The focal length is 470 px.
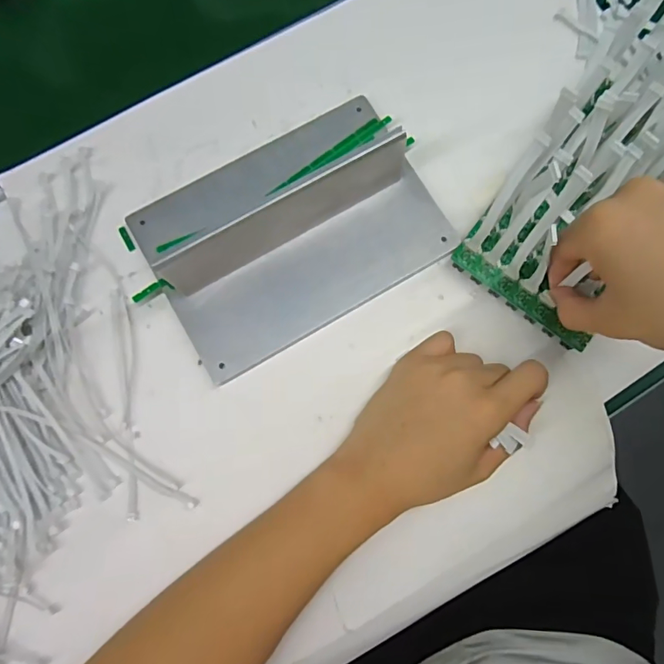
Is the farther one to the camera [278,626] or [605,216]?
[278,626]

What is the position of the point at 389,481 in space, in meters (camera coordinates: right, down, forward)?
(0.036, 0.090, 0.272)

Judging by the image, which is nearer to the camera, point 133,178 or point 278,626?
point 278,626

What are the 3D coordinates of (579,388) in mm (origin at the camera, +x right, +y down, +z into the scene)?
(177, 41, 316)

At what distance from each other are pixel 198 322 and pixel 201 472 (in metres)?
0.10

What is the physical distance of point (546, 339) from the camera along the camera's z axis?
32.3 centimetres

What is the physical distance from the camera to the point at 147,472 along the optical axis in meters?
0.33

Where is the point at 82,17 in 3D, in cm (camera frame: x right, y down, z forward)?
(-21.7, -27.6, 44.4)

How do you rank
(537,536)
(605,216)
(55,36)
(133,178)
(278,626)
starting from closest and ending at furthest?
1. (605,216)
2. (278,626)
3. (537,536)
4. (133,178)
5. (55,36)

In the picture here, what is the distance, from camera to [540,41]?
1.224 feet

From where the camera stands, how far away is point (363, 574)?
1.015ft

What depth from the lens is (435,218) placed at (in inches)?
13.32

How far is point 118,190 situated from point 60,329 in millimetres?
111

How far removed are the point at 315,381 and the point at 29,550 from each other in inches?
8.40

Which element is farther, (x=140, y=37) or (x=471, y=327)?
(x=140, y=37)

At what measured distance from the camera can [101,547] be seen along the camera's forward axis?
0.32 meters

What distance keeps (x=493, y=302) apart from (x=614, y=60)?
0.538ft

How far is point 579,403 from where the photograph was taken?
0.32 m

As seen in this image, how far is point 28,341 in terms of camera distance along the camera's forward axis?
1.092 feet

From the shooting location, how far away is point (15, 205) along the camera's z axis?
1.209 ft

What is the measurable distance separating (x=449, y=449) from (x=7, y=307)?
11.90 inches

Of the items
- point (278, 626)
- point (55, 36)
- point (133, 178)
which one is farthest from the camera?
point (55, 36)

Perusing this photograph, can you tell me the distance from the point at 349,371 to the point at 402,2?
11.64 inches
